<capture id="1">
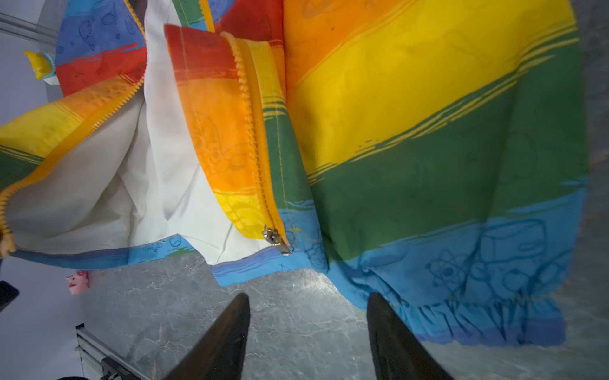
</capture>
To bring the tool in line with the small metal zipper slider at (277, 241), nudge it left.
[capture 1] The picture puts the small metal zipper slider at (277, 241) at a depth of 14.1 centimeters.
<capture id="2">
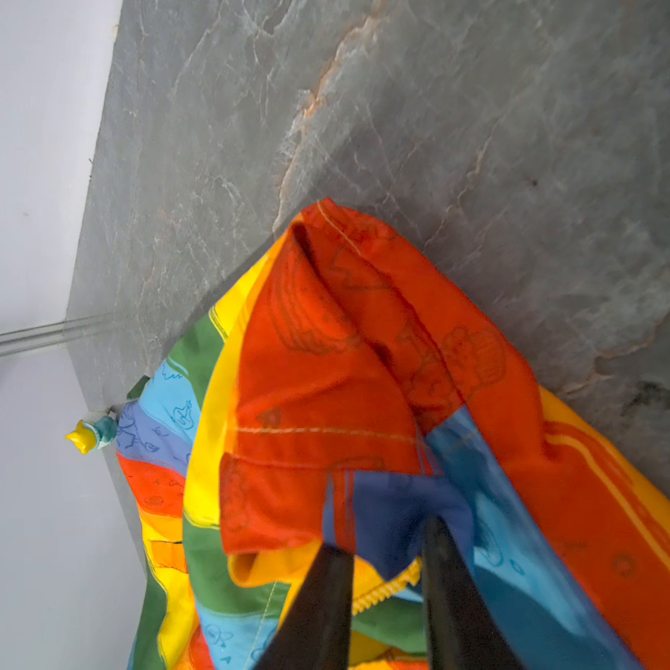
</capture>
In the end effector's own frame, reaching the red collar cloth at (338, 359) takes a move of 1.2 centimeters to the left, 3.2 centimeters up and 2.8 centimeters forward.
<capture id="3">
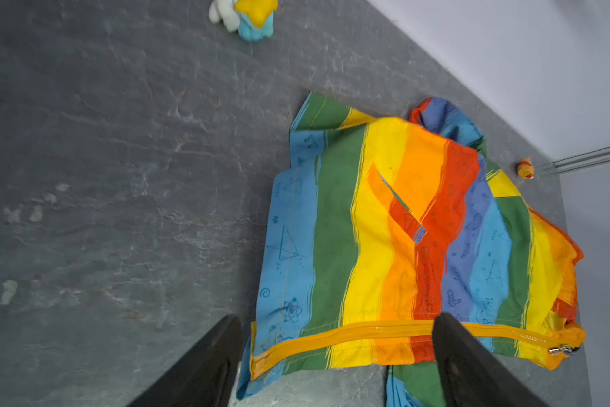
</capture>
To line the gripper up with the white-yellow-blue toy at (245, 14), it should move 8.2 centimeters to the left and 13.4 centimeters up.
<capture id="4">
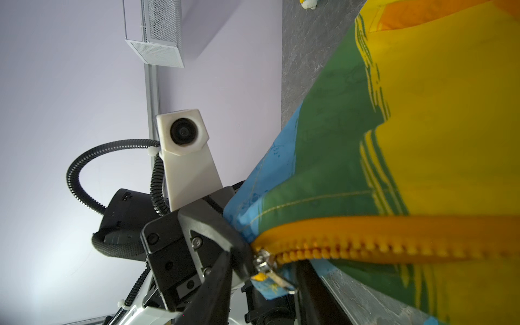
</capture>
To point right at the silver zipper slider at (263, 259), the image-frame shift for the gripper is up.
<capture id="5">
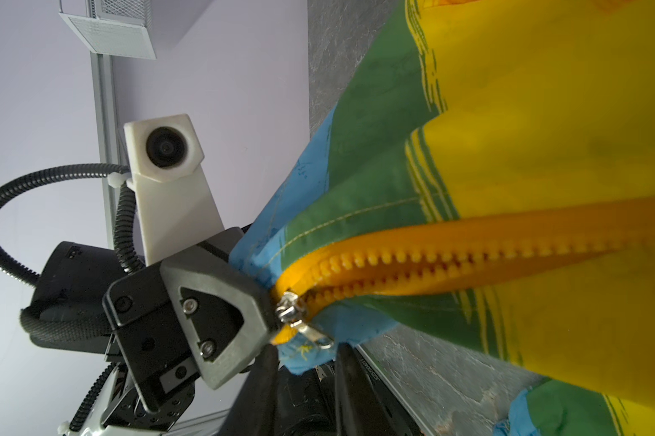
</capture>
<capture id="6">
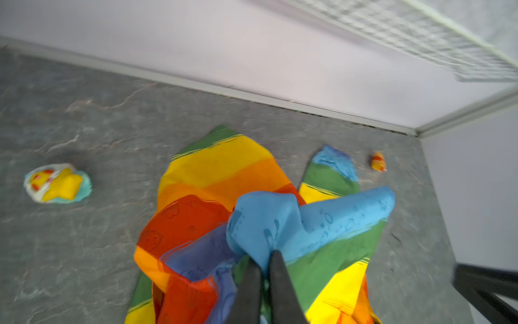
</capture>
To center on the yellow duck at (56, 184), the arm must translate left.
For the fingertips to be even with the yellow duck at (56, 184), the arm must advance 12.8 centimeters.
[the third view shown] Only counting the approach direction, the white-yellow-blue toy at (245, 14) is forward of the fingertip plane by 21.7 centimeters.
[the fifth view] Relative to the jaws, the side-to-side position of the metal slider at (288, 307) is 0.5 centimeters to the left.
